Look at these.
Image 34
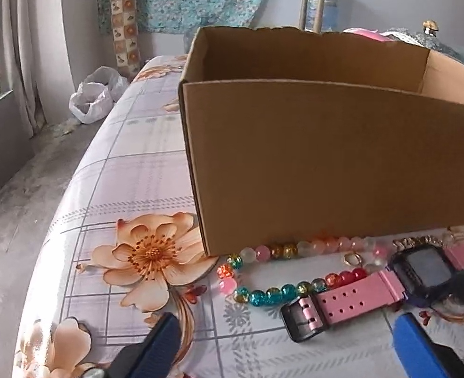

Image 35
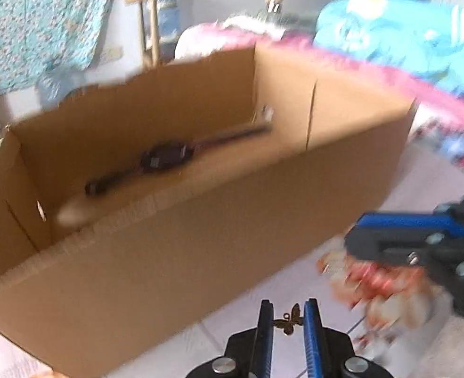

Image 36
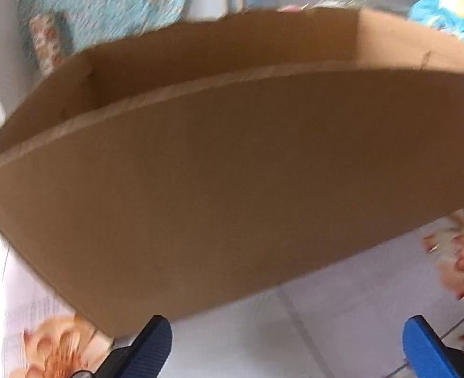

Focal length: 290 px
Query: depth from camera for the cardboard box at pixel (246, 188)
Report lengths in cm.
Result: 8.8
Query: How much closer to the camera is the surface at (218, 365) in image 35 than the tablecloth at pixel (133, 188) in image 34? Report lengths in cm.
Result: 17.0
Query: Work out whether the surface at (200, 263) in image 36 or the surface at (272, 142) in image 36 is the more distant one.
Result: surface at (200, 263) in image 36
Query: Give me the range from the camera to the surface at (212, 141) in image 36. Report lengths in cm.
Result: 7.3
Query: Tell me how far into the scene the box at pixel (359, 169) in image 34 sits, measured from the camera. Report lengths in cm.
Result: 14.9
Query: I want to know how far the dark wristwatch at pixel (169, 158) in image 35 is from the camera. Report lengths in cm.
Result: 30.5
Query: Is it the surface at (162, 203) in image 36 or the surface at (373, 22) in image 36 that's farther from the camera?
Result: surface at (373, 22) in image 36
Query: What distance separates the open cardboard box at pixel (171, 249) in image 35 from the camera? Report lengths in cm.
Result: 12.4
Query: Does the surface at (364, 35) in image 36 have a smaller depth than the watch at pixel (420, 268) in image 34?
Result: no
